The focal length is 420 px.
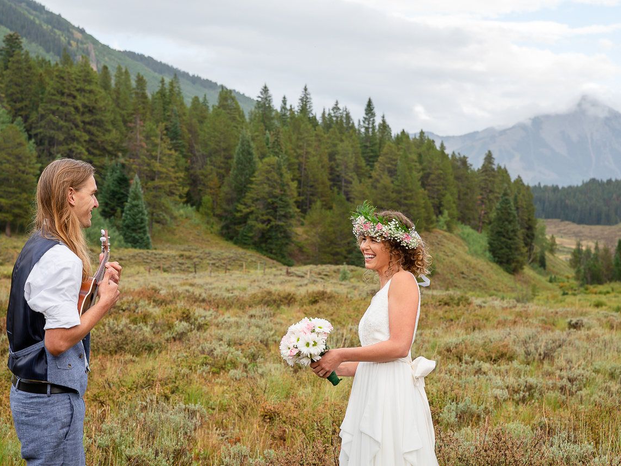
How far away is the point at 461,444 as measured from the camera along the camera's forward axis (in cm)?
405

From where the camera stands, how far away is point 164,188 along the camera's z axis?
52444mm

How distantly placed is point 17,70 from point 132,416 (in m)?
66.7

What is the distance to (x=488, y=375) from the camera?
21.3 feet

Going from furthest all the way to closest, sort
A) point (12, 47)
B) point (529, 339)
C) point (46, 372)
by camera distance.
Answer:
point (12, 47)
point (529, 339)
point (46, 372)

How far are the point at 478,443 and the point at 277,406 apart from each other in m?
2.22

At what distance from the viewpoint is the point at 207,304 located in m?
12.5

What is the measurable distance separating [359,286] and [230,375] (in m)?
16.6

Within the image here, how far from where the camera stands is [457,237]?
6620cm

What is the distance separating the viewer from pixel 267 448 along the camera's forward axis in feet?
14.2

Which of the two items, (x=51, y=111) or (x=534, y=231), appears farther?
(x=534, y=231)

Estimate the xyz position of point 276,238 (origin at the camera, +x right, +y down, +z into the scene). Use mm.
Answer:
(-4489, 708, 54782)

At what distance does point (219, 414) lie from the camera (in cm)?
506

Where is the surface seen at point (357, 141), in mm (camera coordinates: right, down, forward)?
(8582, -16741, 77857)

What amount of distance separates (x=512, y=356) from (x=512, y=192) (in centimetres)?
7821

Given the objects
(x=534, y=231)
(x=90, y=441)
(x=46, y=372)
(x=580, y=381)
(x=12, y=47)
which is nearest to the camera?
(x=46, y=372)

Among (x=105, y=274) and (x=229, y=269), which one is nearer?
(x=105, y=274)

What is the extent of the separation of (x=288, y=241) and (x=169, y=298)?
42.5m

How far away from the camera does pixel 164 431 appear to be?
14.0ft

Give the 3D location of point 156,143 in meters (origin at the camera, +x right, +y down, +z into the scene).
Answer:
(-20.00, -11.62, 54.40)

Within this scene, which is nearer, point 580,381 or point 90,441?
point 90,441

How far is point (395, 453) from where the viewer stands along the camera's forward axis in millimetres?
2739

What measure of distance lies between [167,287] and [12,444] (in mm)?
13928
